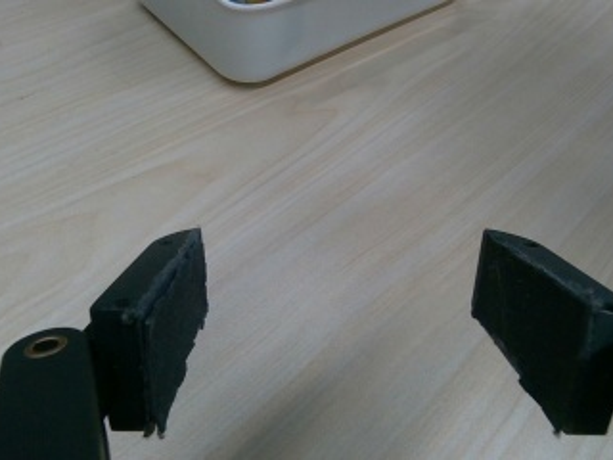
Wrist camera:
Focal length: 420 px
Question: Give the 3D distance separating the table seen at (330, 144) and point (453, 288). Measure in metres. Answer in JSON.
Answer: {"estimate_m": 0.094}

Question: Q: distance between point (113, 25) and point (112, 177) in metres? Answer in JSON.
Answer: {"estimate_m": 0.125}

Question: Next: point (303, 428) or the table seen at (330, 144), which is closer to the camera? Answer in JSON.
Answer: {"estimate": "point (303, 428)"}

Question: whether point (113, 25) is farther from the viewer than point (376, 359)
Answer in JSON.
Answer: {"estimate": true}

